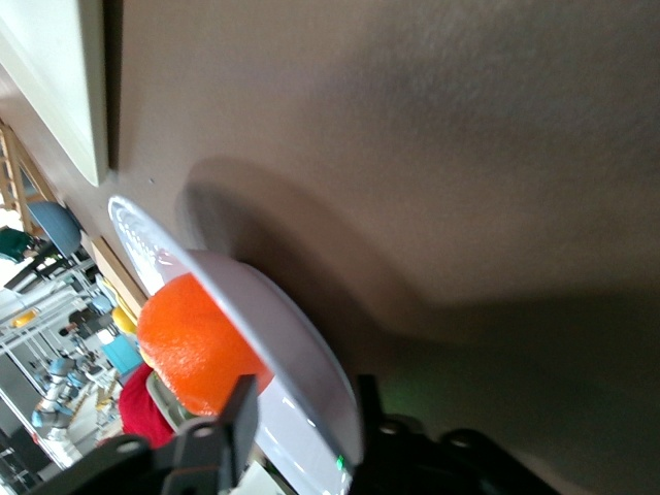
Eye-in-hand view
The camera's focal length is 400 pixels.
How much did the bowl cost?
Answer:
Can't tell from the photo
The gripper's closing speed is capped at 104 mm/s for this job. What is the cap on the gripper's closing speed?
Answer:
104 mm/s
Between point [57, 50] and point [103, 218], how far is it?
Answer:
roughly 0.325 meters
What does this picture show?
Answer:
A dark gripper is at a pale bowl holding an orange fruit on a brown surface, with a cluttered room in the background.
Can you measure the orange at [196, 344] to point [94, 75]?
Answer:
roughly 0.137 meters
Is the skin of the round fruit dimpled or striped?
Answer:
Dimpled
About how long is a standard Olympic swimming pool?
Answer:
An Olympic swimming pool is 50 metres long.
